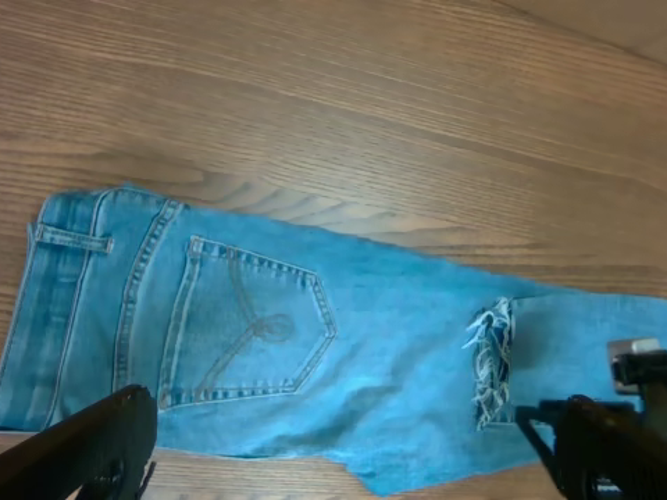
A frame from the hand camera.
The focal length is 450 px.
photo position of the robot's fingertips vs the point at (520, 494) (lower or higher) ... Higher.
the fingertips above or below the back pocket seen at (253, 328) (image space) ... Below.
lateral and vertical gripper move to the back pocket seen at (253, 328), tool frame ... Left: 0.10 metres and down: 0.18 metres.
